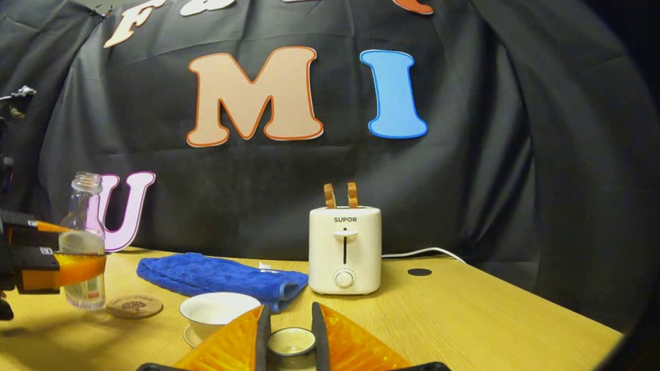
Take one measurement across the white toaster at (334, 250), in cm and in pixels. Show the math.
True size ~ 12.2 cm
Edges: (309, 250), (380, 250)
Size in the image = 380 - 309 = 71 px
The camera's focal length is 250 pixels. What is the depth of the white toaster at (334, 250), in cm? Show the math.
Depth = focal length * true size / size in the image = 250 * 12.2 / 71 = 43.0 cm
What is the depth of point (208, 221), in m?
0.725
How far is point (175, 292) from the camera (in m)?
0.408
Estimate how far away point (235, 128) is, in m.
0.670
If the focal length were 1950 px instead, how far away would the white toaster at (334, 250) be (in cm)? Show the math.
Depth = focal length * true size / size in the image = 1950 * 12.2 / 71 = 335.1 cm
